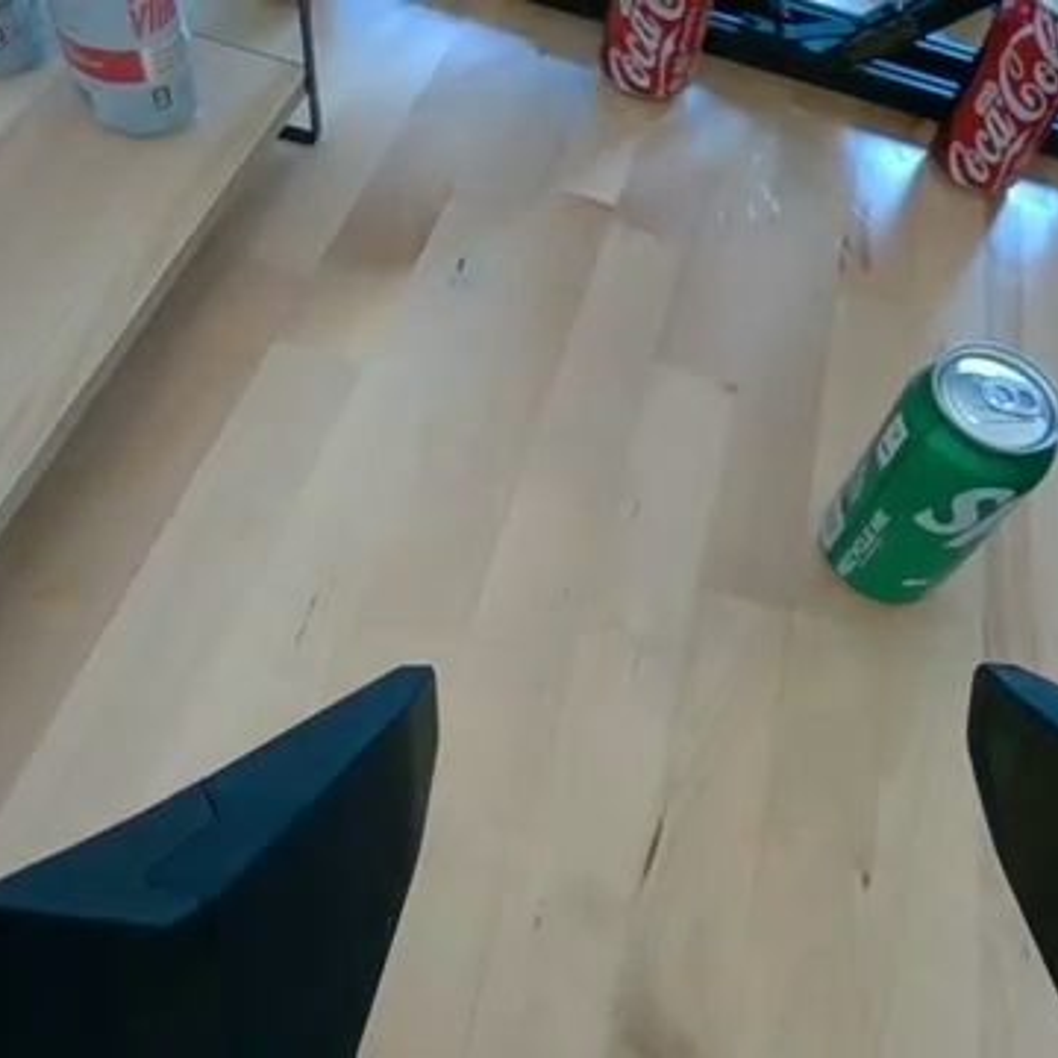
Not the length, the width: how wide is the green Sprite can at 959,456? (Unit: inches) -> about 2.4 in
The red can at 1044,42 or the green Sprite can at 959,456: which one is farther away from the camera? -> the red can
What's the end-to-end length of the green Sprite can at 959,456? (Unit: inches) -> about 4.9 in
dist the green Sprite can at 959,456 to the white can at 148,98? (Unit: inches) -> about 16.2 in
